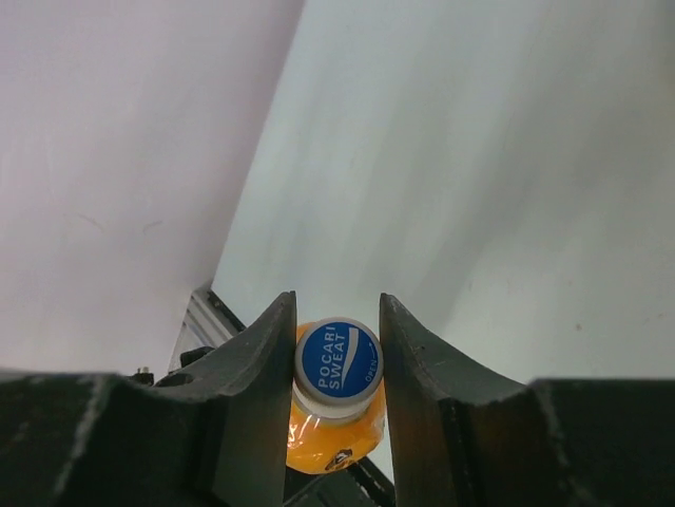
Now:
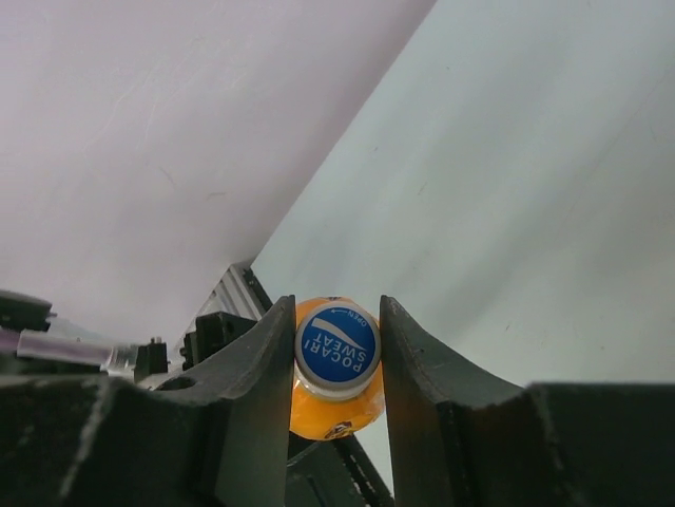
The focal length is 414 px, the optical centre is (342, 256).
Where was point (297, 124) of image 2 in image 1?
[215, 127]
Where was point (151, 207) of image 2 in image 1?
[85, 257]
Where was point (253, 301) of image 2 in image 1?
[223, 324]
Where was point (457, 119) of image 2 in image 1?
[370, 77]
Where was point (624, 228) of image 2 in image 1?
[564, 146]
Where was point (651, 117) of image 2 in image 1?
[563, 16]
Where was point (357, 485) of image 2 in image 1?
[365, 490]
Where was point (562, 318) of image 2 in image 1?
[524, 261]
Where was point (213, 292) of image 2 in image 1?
[183, 323]
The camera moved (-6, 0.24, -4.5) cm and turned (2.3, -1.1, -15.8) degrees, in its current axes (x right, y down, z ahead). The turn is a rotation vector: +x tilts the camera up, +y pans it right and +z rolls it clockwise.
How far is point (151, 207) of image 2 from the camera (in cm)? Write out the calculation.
Match in image 1: (85, 257)
Lens distortion: small
Corrected for the turn = (85, 257) rotated by (-2.3, 1.1, 15.8) degrees = (103, 205)
Parallax in x = 103 - 151 = -48 px
Pixels from centre = 103 - 342 = -239 px
Depth = (focal length * move right - pixels from centre * move ahead) / parallax = (414 * (-6) - (-239) * (-4.5)) / (-48) = (-2484 - 1075.5) / (-48) = -3559.5 / (-48) = 74.2 cm
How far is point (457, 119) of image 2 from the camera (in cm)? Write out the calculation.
Match in image 1: (370, 77)
Lens distortion: small
Corrected for the turn = (370, 77) rotated by (-2.3, 1.1, 15.8) degrees = (422, 111)
Parallax in x = 422 - 457 = -35 px
Pixels from centre = 422 - 342 = 80 px
Depth = (focal length * move right - pixels from centre * move ahead) / parallax = (414 * (-6) - 80 * (-4.5)) / (-35) = (-2484 - (-360)) / (-35) = -2124 / (-35) = 60.7 cm
